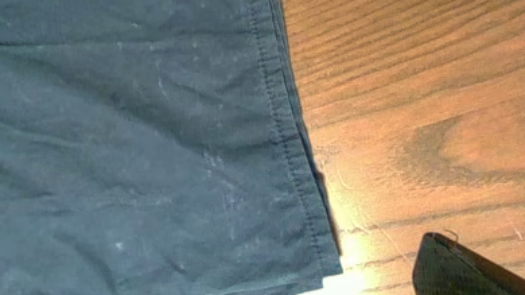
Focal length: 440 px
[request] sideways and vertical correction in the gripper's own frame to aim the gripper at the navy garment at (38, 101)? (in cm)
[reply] 11.5cm to the left, then 5.3cm down
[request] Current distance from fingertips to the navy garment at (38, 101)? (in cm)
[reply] 24.6cm
